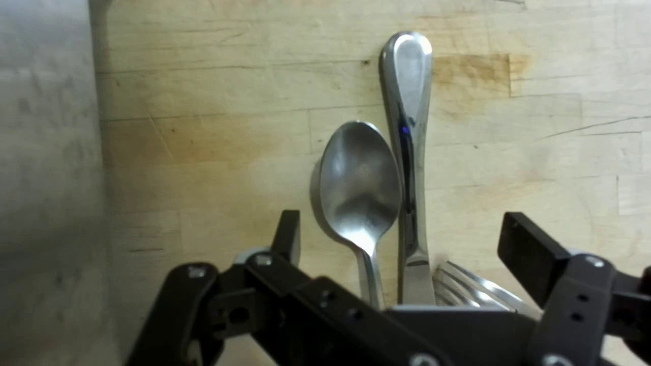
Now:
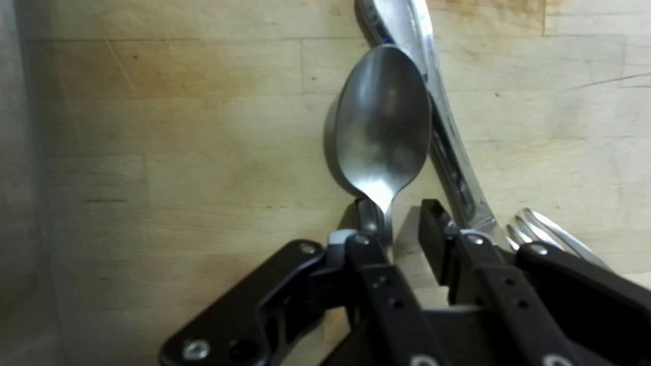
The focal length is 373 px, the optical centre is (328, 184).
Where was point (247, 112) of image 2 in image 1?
[265, 170]
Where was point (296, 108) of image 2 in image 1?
[306, 165]
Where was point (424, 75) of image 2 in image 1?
[412, 134]
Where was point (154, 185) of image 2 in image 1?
[187, 235]
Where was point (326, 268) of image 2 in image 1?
on the gripper
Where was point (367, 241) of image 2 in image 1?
on the gripper
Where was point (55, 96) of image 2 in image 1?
[107, 165]
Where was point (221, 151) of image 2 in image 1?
[243, 204]
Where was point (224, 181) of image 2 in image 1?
[246, 230]
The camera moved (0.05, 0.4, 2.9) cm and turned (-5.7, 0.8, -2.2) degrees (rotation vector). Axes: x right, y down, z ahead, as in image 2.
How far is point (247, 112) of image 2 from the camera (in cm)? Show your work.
In image 1: (265, 170)
Lens distortion: small
Without the rotation = (265, 170) rotated by (5.7, -0.8, 2.2) degrees = (260, 130)
Disparity in y = 130 - 112 = 18 px
Pixels from centre = 130 - 184 = -54 px
Depth = (focal length · move down - pixels from centre · move ahead) / disparity = (373 · 0.4 - (-54) · 2.9) / 18 = (149.2 - (-156.6)) / 18 = 305.8 / 18 = 17.0 cm
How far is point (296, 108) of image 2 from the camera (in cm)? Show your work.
In image 1: (306, 165)
Lens distortion: small
Without the rotation = (306, 165) rotated by (5.7, -0.8, 2.2) degrees = (302, 127)
Disparity in y = 127 - 108 = 19 px
Pixels from centre = 127 - 184 = -57 px
Depth = (focal length · move down - pixels from centre · move ahead) / disparity = (373 · 0.4 - (-57) · 2.9) / 19 = (149.2 - (-165.3)) / 19 = 314.5 / 19 = 16.6 cm
